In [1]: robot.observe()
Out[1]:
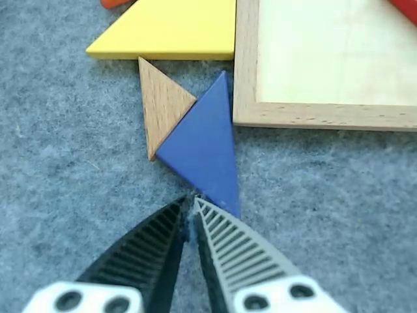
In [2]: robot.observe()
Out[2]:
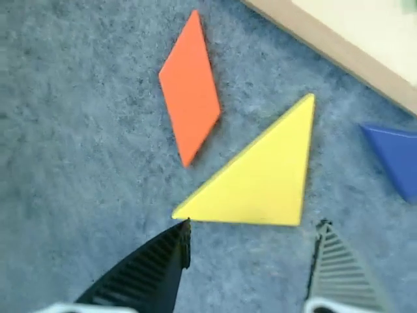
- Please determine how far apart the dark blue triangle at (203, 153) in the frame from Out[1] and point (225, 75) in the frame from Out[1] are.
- A string stretched from the dark blue triangle at (203, 153) in the frame from Out[1] to point (225, 75) in the frame from Out[1] would measure 37 mm.
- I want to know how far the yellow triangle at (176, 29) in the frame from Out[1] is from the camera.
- The yellow triangle at (176, 29) in the frame from Out[1] has a depth from the camera of 132 mm.
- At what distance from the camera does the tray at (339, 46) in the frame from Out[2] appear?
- Along the camera's viewing axis, the tray at (339, 46) in the frame from Out[2] is 134 mm out.
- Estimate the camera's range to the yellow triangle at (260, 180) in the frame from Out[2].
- The estimated depth of the yellow triangle at (260, 180) in the frame from Out[2] from the camera is 159 mm.
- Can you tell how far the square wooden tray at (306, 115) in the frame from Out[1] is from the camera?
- Seen from the camera, the square wooden tray at (306, 115) in the frame from Out[1] lies at a depth of 123 mm.
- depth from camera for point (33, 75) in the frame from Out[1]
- The camera sees point (33, 75) in the frame from Out[1] at a depth of 145 mm.
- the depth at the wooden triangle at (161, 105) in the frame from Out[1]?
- Along the camera's viewing axis, the wooden triangle at (161, 105) in the frame from Out[1] is 130 mm out.
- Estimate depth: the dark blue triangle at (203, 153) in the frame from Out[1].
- Measured from the camera, the dark blue triangle at (203, 153) in the frame from Out[1] is 126 mm away.
